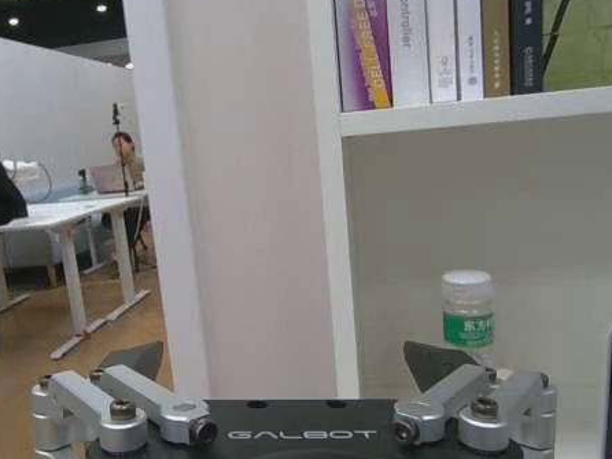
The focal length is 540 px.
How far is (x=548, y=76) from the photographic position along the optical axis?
1.644ft

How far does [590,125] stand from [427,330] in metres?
0.29

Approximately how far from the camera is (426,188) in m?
0.65

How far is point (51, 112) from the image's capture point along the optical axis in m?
4.67

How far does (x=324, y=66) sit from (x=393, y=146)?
0.26 meters

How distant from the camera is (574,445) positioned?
0.56 meters

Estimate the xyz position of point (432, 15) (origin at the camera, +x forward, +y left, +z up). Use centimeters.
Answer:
(44.0, -10.0, 17.1)

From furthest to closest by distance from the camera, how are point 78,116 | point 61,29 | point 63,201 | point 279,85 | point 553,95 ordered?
1. point 61,29
2. point 78,116
3. point 63,201
4. point 279,85
5. point 553,95

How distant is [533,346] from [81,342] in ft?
9.31

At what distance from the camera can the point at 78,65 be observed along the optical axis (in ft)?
16.15

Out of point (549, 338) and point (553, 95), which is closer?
point (553, 95)

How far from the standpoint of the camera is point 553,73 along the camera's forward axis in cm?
49.9

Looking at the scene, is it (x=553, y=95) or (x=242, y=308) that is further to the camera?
(x=242, y=308)

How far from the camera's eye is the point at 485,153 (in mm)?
635

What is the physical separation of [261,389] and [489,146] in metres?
0.42

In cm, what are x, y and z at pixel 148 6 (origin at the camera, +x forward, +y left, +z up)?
(63.7, 19.0, 27.0)

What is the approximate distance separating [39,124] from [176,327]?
4.54 meters

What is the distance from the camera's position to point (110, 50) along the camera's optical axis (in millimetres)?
5347

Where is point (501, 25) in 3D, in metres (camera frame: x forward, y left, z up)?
(0.436, -0.152, 0.160)

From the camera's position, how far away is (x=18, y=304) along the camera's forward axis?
3.75 metres

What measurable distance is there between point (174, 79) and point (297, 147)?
17.5 centimetres

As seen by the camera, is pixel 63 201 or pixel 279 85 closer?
pixel 279 85

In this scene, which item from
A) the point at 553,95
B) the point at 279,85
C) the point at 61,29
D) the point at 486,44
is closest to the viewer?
the point at 553,95
